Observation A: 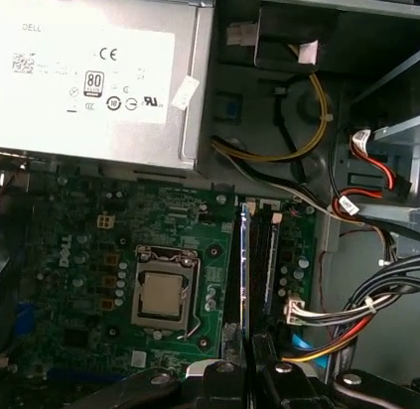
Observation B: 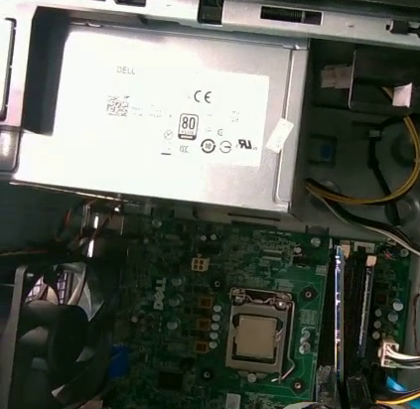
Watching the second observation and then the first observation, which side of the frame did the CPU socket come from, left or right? right
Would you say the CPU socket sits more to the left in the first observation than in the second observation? yes
